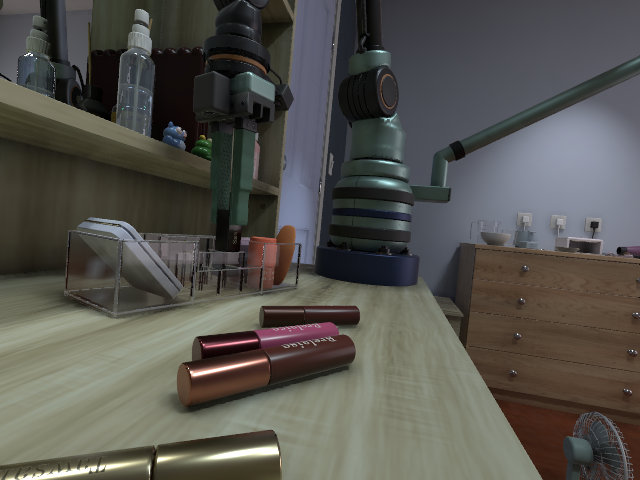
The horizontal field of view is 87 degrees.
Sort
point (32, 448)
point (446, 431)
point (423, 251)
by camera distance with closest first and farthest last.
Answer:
point (32, 448), point (446, 431), point (423, 251)

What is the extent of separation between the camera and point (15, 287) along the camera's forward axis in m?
0.299

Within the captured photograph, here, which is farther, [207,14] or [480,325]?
[480,325]

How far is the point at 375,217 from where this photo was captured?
515mm

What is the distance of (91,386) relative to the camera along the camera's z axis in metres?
0.145

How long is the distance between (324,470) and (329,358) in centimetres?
7.0

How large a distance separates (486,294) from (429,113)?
1.243 metres

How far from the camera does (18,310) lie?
237mm

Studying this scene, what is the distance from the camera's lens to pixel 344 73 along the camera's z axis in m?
2.114

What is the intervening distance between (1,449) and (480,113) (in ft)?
8.354

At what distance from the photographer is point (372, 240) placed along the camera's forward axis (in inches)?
20.38

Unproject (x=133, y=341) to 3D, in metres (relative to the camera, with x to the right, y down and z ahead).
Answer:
(-0.110, 0.060, 0.200)

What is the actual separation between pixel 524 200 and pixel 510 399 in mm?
1189

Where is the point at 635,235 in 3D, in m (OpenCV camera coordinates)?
(1.883, -0.027, 2.018)

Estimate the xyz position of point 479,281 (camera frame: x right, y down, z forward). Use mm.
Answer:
(847, 220, 1797)

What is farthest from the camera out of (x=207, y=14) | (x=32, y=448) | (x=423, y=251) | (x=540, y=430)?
(x=423, y=251)

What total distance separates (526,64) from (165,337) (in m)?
2.653

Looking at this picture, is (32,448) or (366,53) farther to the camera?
(366,53)

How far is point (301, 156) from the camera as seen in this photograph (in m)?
1.413

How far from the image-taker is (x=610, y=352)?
1667mm

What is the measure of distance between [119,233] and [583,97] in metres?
0.655

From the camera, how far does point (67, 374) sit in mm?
154

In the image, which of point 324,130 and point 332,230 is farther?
point 324,130
